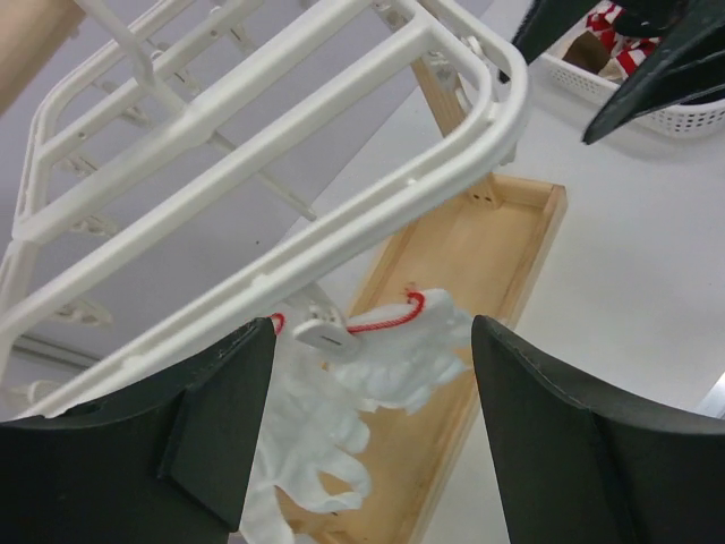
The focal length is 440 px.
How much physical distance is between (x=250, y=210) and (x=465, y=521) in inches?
24.10

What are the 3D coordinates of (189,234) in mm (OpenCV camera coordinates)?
(-312, -68, 771)

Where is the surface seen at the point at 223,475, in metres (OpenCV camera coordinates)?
(-0.034, 0.047, 0.103)

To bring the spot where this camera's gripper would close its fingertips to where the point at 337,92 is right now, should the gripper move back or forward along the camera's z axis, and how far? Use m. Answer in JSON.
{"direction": "forward", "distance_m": 0.071}

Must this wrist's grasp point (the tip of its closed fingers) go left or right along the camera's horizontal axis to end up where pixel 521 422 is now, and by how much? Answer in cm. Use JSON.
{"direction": "right", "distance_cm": 3.4}

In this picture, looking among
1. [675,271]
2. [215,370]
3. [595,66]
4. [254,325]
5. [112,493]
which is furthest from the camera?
[595,66]

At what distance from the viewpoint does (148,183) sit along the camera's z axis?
683 millimetres

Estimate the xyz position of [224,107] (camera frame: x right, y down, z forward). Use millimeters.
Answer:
(-92, -106, 281)

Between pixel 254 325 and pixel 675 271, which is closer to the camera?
pixel 254 325

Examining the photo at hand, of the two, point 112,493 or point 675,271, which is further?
point 675,271

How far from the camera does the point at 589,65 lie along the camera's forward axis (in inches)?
27.69

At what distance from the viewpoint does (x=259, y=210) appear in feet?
2.756

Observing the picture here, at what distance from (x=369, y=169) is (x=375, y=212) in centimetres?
73.3

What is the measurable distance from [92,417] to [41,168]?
37.9 centimetres

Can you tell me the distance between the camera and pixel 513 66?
17.2cm

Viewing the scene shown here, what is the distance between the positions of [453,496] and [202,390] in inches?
21.52

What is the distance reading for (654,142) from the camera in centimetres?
64.1

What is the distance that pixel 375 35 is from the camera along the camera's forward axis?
0.811 meters

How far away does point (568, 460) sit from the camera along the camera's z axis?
7.6 centimetres

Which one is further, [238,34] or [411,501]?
[411,501]

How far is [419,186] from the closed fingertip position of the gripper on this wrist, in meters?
0.056

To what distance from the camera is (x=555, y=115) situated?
73.9 cm

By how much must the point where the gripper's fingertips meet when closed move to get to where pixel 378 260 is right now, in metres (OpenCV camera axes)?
(0.016, -0.040, 0.568)

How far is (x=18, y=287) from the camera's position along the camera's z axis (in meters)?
0.295

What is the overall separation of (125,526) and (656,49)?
0.773 ft

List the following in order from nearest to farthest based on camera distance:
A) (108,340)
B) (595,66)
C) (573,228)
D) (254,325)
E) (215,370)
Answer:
(215,370), (254,325), (573,228), (595,66), (108,340)
